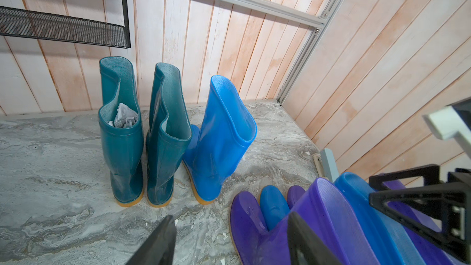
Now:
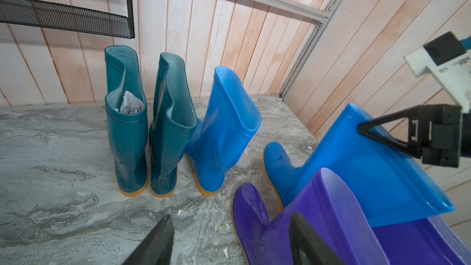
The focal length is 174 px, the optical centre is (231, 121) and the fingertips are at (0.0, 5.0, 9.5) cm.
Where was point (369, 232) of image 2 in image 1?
[366, 245]
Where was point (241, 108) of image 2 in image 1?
[237, 119]
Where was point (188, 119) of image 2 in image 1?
[183, 131]
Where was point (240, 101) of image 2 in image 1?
[236, 111]
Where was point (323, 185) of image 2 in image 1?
[319, 197]
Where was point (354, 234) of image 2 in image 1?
[351, 247]
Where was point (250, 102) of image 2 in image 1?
[246, 112]
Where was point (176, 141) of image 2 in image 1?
[171, 153]
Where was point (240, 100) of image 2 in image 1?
[236, 110]
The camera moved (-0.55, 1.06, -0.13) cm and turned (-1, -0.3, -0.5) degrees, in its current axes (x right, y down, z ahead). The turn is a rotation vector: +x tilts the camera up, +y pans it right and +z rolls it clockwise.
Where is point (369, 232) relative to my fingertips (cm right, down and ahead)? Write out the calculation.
Same point in image 1: (366, 245)
Lens distortion: small, but non-square pixels can throw off triangulation
Depth by eye: about 20.1 cm
Right of the camera: about 16.0 cm
Down from the camera: about 12.0 cm
From the fingertips = (right, down, depth) - fingertips = (16.0, 12.0, 20.1) - (0.0, 5.0, 9.5) = (16.0, 7.0, 10.6) cm
Between the fingers? no
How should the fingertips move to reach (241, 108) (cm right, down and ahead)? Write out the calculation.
Same point in image 1: (237, 119)
Lens distortion: small
With the camera's turn undone = (237, 119) rotated by (1, 0.3, 0.5) degrees = (238, 116)
Disparity in y = 116 - 108 = 8 px, too small to triangulate
Depth by eye: about 30.7 cm
Right of the camera: about 1.7 cm
Down from the camera: about -2.1 cm
From the fingertips = (right, down, depth) - fingertips = (1.7, -2.1, 30.7) - (0.0, 5.0, 9.5) = (1.7, -7.1, 21.2) cm
Between the fingers? no
